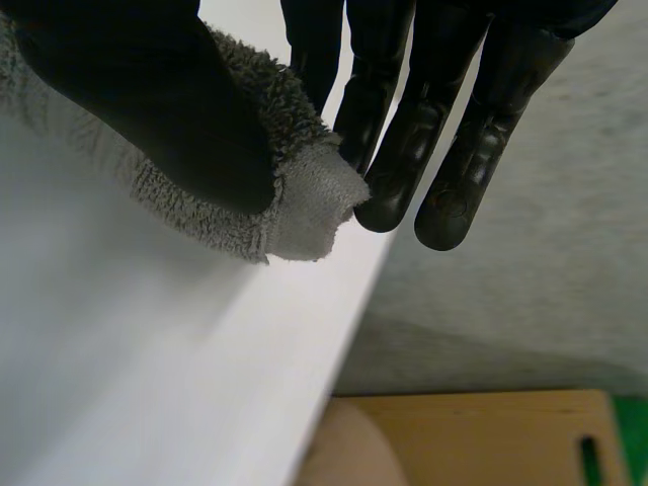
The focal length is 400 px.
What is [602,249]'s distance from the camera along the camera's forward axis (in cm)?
62.6

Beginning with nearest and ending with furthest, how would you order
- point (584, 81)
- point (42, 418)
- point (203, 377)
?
point (42, 418)
point (203, 377)
point (584, 81)

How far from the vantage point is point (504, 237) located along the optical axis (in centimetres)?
67.4

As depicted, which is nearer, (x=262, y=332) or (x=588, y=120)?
(x=262, y=332)

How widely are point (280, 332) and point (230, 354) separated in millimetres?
43

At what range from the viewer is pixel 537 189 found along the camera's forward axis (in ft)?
2.011

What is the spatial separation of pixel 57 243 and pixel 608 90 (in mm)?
625

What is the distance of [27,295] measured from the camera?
0.150 m

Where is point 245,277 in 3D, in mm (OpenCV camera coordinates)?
(-44, 23, 237)

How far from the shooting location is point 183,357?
0.200 m

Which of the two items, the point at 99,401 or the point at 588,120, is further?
the point at 588,120

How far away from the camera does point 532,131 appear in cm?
57.0

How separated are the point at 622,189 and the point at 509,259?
0.636 ft

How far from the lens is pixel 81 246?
166 millimetres

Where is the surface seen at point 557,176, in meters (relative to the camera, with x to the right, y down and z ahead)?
(0.354, -0.094, 0.592)

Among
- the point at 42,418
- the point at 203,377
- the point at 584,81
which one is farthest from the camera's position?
the point at 584,81

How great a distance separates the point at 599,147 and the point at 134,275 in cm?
61.7

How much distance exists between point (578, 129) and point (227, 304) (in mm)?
555

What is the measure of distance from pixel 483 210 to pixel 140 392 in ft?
1.991

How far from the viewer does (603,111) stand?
1.724 ft

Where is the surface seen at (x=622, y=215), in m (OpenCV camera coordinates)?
(0.449, -0.036, 0.587)

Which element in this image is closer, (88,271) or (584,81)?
(88,271)

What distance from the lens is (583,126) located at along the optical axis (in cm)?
54.3
